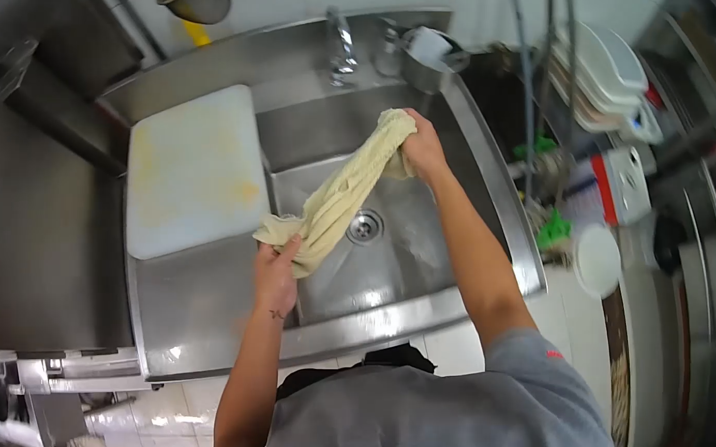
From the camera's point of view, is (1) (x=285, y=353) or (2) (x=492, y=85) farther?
(2) (x=492, y=85)

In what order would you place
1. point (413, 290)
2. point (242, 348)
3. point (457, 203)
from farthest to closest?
1. point (413, 290)
2. point (457, 203)
3. point (242, 348)

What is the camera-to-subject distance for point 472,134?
709 millimetres

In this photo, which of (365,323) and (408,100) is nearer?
(365,323)

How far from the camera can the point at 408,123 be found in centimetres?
49.6

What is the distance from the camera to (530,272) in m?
0.61

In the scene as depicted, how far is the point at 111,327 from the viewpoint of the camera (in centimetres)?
55.9

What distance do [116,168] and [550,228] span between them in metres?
1.39

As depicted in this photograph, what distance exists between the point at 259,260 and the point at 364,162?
0.22 meters

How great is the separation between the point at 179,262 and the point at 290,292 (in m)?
0.38

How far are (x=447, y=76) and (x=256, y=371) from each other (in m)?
0.75

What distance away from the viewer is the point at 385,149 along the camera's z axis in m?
0.49

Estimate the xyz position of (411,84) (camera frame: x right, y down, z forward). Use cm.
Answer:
(14.8, -36.5, 77.1)

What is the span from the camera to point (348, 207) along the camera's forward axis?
20.02 inches

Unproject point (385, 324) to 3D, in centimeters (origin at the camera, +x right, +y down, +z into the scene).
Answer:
(5.5, 18.8, 57.5)

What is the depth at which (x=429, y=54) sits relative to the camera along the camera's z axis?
682 millimetres

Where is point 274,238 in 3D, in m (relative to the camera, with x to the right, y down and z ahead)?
(-0.128, 0.023, 0.479)

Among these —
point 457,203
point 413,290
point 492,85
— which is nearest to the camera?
point 457,203

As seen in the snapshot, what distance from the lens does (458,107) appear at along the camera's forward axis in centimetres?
72.6

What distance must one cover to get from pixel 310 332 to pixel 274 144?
27.99 inches

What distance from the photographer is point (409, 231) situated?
0.96 m

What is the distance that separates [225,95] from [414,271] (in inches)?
27.66

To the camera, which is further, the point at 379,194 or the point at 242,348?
the point at 379,194
